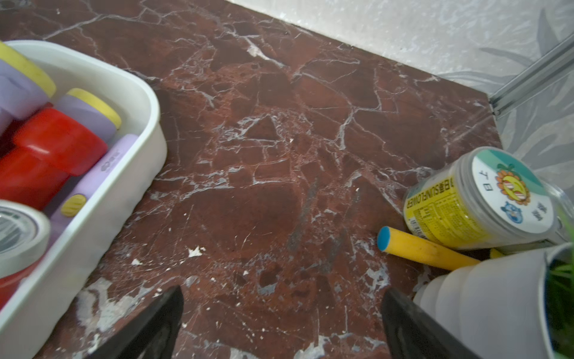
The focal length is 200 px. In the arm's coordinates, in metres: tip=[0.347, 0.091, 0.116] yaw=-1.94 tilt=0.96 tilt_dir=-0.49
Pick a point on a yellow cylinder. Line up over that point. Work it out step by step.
Yellow cylinder: at (399, 243)
Spot straight below the gripper: (262, 295)
Offset right in the image: about 0.138 m
Offset up in the image: about 0.045 m
Image right, in the arm's axes = (cos(yaw), sin(yaw)) = (cos(-1.94), sin(-1.94)) = (-0.361, -0.933)
Image up, in the arm's axes = (-sin(yaw), cos(yaw)) = (0.933, -0.361)
Move = offset right * image right + offset up * image up = 0.138 * (-0.361, -0.933) + 0.045 * (0.933, -0.361) = (-0.008, -0.145) m
Target = tip + move = (0.347, 0.091) + (-0.008, -0.145) = (0.339, -0.054) m
Distance to move = sqrt((-0.008)^2 + (-0.145)^2) = 0.145 m
Lined up already (within 0.02 m)? 0.145 >= 0.02, so no
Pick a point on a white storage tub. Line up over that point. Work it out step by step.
White storage tub: at (40, 301)
Spot straight below the gripper: (262, 295)
Offset right in the image: about -0.145 m
Offset up in the image: about -0.005 m
Image right, in the arm's axes = (cos(yaw), sin(yaw)) = (cos(-1.94), sin(-1.94)) = (-0.361, -0.933)
Image up, in the arm's axes = (-sin(yaw), cos(yaw)) = (0.933, -0.361)
Move = offset right * image right + offset up * image up = -0.145 * (-0.361, -0.933) + (-0.005) * (0.933, -0.361) = (0.048, 0.137) m
Target = tip + move = (0.347, 0.091) + (0.048, 0.137) = (0.395, 0.228) m
Distance to move = sqrt(0.048^2 + 0.137^2) = 0.145 m
Lined up already (within 0.02 m)? 0.145 >= 0.02, so no
